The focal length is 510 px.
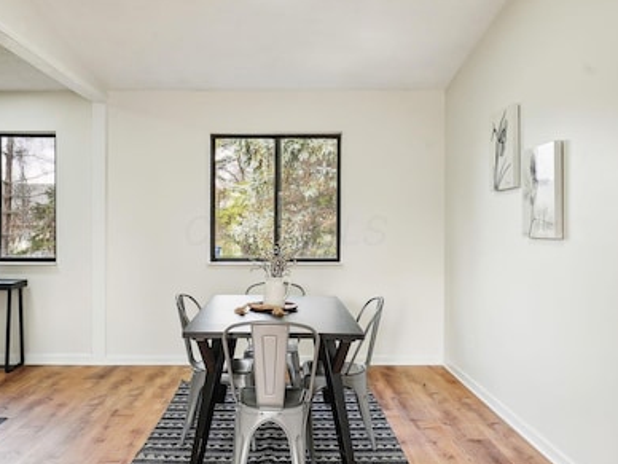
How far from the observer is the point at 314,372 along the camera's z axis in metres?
2.29

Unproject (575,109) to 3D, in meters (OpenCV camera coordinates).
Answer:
(1.32, -0.61, 2.60)

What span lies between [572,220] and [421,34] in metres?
1.89

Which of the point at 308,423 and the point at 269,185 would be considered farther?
the point at 269,185

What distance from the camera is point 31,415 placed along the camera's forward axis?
10.8 ft

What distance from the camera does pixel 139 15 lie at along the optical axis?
137 inches

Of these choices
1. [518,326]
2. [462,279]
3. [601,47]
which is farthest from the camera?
[462,279]

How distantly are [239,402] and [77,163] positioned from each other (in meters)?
3.12

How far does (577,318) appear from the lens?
2.56m

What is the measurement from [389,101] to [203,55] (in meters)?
1.70

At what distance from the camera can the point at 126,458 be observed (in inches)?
106

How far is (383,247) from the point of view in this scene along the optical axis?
4640 millimetres

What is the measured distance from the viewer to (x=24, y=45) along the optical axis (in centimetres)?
302

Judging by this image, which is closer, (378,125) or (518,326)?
(518,326)

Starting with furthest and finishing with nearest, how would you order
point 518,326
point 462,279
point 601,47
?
point 462,279, point 518,326, point 601,47

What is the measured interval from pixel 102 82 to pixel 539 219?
11.8 feet

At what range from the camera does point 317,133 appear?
182 inches

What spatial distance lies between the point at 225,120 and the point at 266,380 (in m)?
2.92

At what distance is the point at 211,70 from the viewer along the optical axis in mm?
4228

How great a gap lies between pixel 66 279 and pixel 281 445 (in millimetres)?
2748

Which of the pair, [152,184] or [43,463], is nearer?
[43,463]

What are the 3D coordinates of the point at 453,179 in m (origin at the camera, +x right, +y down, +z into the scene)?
(1.23, -0.45, 4.46)

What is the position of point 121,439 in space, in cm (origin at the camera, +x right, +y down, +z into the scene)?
(-109, 121, 293)
